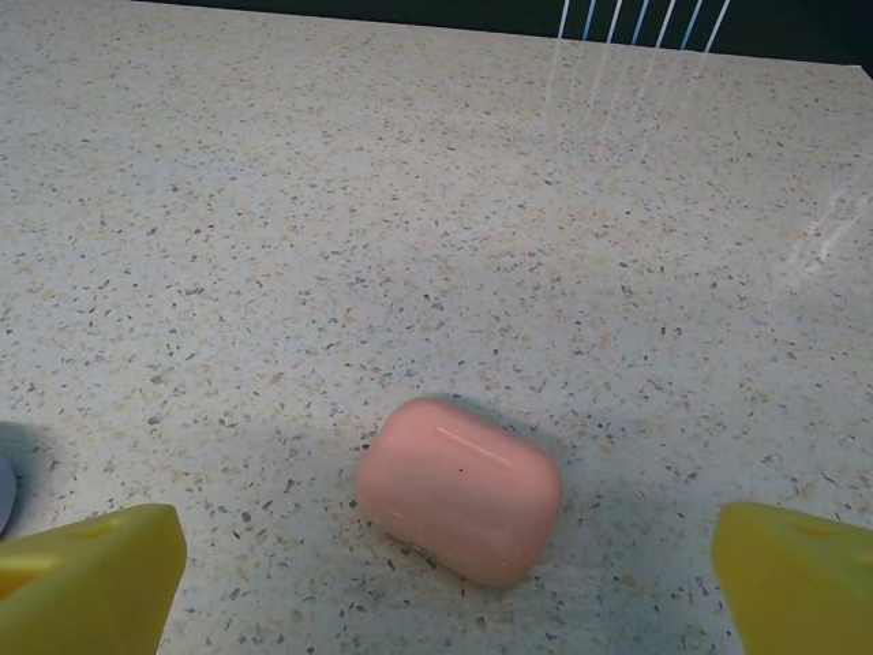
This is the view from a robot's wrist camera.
- How far off are the gripper fingertips from the pale pink case located at column 450, row 483? Answer in cm. Roughly is fine. Number only.
= 6
